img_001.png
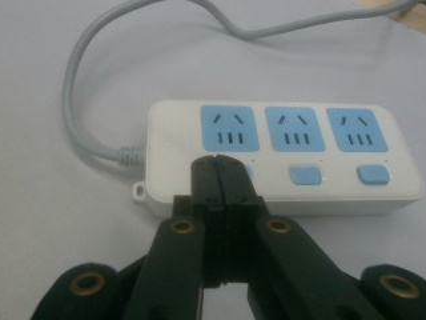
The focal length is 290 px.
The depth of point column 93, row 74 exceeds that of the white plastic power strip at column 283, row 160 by 0.048 meters.
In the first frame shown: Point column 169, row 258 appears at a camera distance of 0.061 meters.
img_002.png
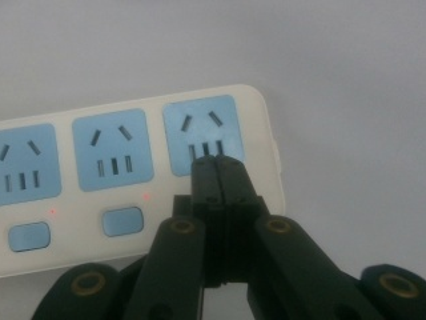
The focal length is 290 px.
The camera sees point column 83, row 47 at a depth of 0.163 meters.
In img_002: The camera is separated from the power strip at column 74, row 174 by 0.125 meters.
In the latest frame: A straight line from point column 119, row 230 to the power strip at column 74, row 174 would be 0.032 meters long.
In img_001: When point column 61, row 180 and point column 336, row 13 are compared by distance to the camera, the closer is point column 61, row 180.
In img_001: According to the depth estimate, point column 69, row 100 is 0.190 meters from the camera.
